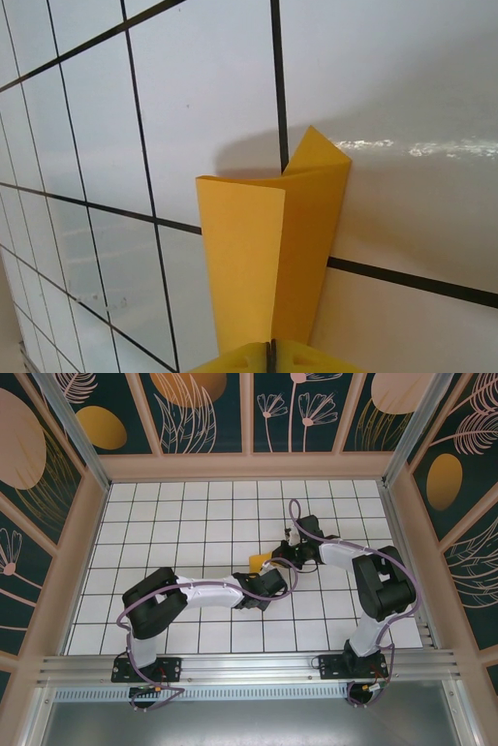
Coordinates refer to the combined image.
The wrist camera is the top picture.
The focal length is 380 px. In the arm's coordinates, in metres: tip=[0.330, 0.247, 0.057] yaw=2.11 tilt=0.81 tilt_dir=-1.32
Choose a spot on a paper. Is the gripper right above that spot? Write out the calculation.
Paper: at (268, 247)
Going straight down, the gripper lands at: (370, 301)
Error right in the image ~ -0.024 m
Error up in the image ~ 0.019 m
Image right, in the arm's axes = (cos(yaw), sin(yaw)) = (cos(2.11), sin(2.11)) = (-0.513, 0.858)
Image up, in the arm's axes = (-sin(yaw), cos(yaw)) = (-0.858, -0.513)
Move = error right * image right + error up * image up = -0.024 * (-0.513, 0.858) + 0.019 * (-0.858, -0.513) = (-0.004, -0.030) m
New position = tip + move = (0.330, 0.247) + (-0.004, -0.030) = (0.326, 0.217) m
Length of the move = sqrt((-0.004)**2 + (-0.030)**2) = 0.030 m
Lined up (within 0.02 m)? 0.030 >= 0.02, so no
